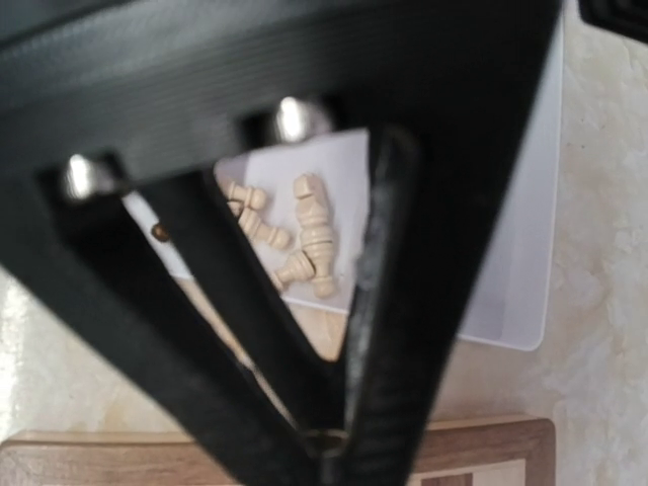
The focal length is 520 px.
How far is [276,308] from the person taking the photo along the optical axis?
10.0 cm

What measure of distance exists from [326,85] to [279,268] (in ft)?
0.749

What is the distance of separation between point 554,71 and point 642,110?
94 mm

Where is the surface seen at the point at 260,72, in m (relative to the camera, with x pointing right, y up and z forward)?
(-0.005, 0.013, 0.039)

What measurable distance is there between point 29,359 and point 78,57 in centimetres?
24.3

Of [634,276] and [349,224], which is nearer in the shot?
[349,224]

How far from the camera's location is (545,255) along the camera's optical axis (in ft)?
0.893

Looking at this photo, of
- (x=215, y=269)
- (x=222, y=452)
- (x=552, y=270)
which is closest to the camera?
(x=222, y=452)

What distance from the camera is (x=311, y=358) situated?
0.102 m

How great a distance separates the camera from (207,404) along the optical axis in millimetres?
60

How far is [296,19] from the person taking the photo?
1.43 inches

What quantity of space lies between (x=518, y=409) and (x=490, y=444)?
4.5cm

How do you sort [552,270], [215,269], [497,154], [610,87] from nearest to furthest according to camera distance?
1. [497,154]
2. [215,269]
3. [552,270]
4. [610,87]

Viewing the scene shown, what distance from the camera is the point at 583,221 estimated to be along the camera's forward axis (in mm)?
320

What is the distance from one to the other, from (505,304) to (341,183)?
12.0cm

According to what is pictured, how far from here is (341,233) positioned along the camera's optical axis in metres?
0.277

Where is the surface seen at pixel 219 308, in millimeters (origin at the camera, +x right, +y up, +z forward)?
(-19, -13, 99)

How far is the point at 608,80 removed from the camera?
1.140 feet

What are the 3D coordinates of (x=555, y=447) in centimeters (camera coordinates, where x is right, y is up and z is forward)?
(13.3, -11.4, 26.4)

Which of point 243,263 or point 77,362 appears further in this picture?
point 77,362

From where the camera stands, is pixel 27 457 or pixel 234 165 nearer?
pixel 27 457

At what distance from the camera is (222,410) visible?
2.40 inches

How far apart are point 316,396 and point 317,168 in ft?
0.632
